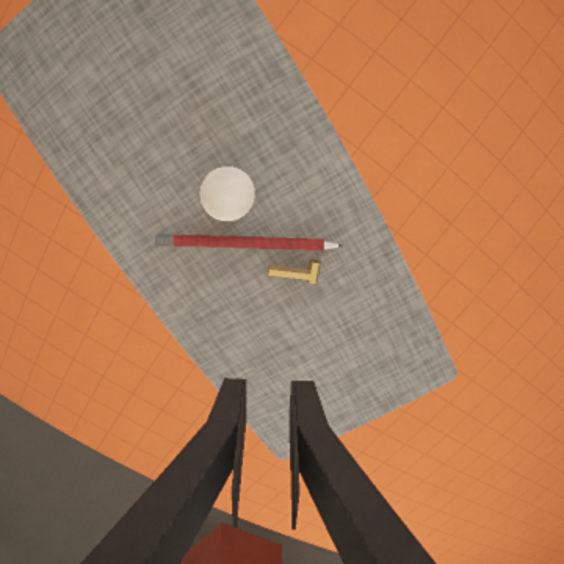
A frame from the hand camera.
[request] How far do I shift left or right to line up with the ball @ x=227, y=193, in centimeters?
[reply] Best guess: 3.2 centimeters left.
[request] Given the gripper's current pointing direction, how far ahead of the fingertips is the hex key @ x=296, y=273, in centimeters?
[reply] Something like 24.9 centimeters.
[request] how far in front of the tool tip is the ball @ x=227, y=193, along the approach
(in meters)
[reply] The ball @ x=227, y=193: 0.215 meters.
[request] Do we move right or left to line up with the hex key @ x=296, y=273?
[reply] right
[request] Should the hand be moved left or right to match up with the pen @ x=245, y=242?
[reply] Left, I think.
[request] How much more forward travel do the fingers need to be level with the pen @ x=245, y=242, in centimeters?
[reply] 24.7 centimeters ahead.
